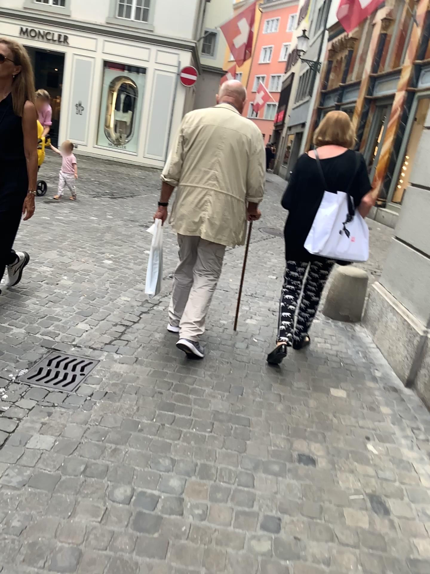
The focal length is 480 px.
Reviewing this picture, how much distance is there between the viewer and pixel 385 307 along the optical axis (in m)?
3.44

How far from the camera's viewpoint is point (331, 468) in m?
2.12

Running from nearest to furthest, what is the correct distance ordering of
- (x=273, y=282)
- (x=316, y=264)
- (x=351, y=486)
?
(x=351, y=486) → (x=316, y=264) → (x=273, y=282)

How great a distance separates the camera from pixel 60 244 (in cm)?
473

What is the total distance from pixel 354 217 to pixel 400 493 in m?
1.52

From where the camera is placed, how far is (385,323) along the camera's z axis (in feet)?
11.1

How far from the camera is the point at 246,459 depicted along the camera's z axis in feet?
6.89

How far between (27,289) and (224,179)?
1.76m

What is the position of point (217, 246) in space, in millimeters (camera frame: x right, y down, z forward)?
(19, -214, 2990)

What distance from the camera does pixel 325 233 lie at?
2.73m

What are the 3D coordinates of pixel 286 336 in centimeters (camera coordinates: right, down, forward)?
(45, 35, 296)

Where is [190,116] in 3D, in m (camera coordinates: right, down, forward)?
(-0.14, -0.96, 2.80)

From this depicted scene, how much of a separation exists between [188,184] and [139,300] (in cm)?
132

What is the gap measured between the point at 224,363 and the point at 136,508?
131 cm

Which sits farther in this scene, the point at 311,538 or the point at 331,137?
the point at 331,137

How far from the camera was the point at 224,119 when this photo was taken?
8.98ft

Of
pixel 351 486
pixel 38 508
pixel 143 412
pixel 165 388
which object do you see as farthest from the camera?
pixel 165 388

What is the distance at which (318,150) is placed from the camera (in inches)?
111

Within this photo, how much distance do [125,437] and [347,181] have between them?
6.09ft

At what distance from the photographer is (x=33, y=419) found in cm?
219

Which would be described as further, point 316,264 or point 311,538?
point 316,264

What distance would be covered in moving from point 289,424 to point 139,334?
4.10 feet

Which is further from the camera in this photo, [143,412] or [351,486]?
[143,412]
